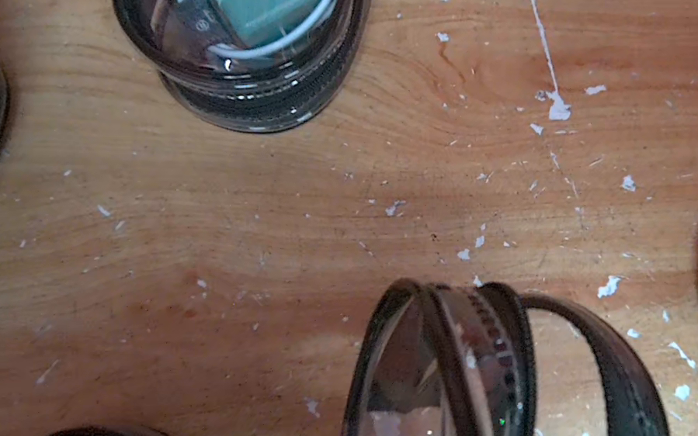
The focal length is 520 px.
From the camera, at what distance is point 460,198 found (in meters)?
0.208

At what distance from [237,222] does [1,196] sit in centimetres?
7.7

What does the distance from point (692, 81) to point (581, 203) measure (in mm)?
84

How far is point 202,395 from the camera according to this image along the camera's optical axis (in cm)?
19.7

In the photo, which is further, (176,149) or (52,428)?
(176,149)

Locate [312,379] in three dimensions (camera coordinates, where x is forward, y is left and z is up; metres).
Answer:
(0.195, 0.011, -0.054)

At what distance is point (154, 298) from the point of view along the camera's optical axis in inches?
8.12

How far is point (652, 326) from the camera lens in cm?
19.0

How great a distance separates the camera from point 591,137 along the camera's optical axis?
0.695 ft

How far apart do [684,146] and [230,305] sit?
19.9cm

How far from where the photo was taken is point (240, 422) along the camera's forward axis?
0.636 ft

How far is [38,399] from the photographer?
200 millimetres

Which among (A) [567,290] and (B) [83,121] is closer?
(A) [567,290]

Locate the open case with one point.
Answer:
(623, 398)

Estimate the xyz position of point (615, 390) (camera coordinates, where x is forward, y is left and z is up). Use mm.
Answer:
(89, -50, -31)

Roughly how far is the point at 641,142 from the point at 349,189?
12.9 cm

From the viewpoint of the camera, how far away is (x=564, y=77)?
22.0 centimetres
